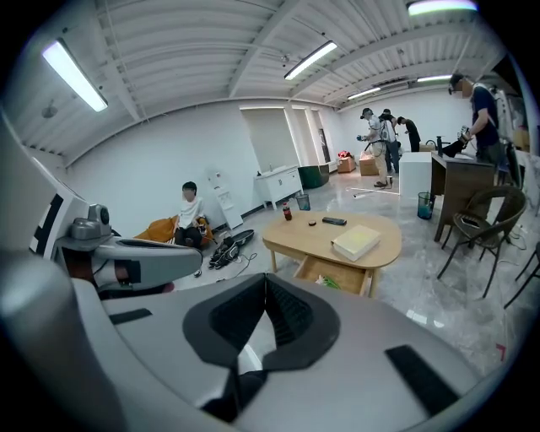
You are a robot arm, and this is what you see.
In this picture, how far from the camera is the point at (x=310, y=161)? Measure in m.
about 4.061 m
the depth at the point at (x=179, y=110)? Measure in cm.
about 187.0 cm
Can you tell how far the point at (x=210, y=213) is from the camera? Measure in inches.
about 99.8 in
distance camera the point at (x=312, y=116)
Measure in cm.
about 381.4 cm
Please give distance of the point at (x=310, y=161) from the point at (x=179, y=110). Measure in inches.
about 155.4 in
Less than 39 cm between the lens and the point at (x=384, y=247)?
no
